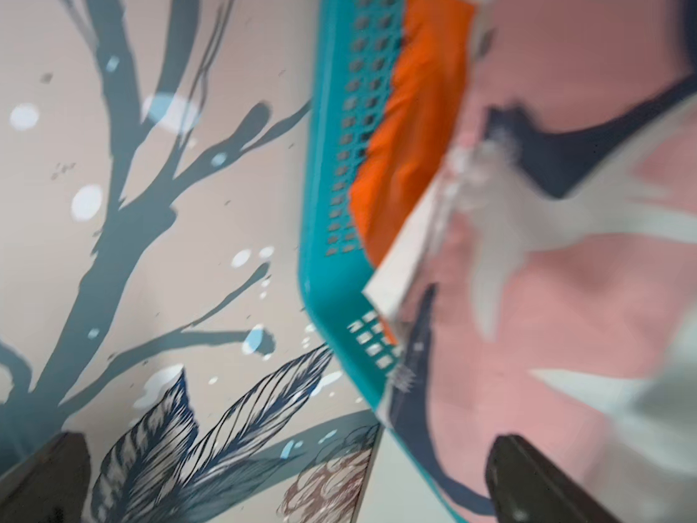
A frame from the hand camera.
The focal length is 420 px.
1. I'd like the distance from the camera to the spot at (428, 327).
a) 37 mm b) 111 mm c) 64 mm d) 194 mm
d
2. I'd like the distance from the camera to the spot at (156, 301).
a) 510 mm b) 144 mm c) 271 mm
c
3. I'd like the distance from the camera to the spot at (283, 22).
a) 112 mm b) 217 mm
b
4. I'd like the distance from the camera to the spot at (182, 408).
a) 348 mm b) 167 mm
a
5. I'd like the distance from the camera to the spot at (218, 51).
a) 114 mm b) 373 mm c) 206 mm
c
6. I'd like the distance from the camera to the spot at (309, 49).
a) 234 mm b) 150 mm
a
